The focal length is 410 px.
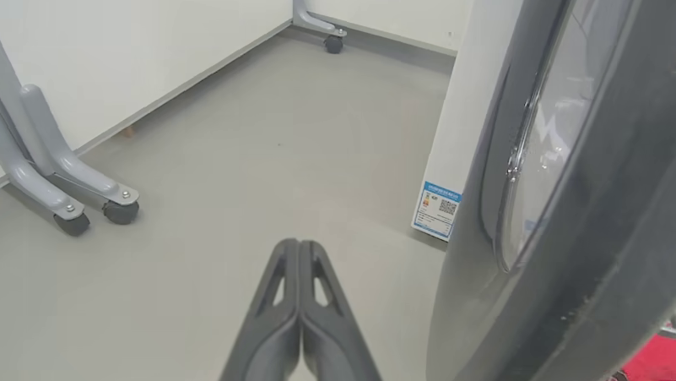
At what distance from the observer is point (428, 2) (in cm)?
108.9

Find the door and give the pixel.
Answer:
(640,178)

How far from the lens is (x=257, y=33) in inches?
46.45

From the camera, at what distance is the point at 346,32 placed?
4.054 feet

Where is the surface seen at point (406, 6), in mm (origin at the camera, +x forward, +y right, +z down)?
(1124, 180, -486)

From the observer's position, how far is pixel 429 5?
1091 millimetres

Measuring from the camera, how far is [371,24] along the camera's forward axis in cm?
120.4

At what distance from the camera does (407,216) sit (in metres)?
0.776

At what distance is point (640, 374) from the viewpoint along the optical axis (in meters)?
0.492

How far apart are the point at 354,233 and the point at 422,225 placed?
12.6 cm

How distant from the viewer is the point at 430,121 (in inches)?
39.40

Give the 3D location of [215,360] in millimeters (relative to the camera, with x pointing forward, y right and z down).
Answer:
(503, -155, 217)
